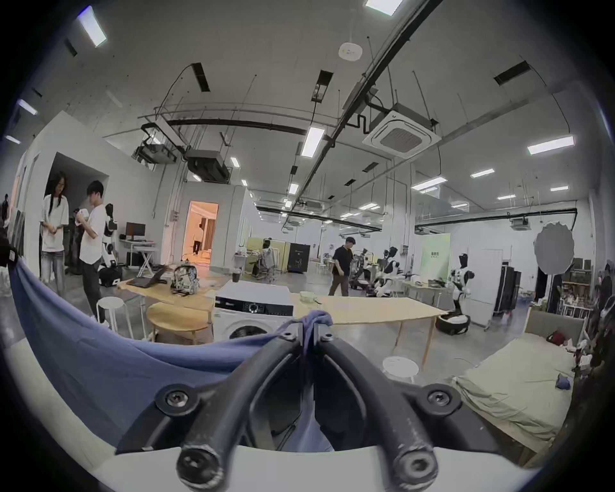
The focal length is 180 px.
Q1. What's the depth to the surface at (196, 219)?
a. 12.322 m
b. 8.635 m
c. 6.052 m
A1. c

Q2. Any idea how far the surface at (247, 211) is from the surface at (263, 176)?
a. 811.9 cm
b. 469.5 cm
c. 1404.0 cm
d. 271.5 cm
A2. d

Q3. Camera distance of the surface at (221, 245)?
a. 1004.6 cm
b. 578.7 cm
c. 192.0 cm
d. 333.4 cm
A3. b

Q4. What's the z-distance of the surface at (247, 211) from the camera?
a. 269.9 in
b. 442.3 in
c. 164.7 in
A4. a

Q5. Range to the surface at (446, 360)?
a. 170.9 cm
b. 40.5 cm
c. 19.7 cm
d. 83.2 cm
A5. a

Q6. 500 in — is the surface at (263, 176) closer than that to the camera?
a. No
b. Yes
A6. b

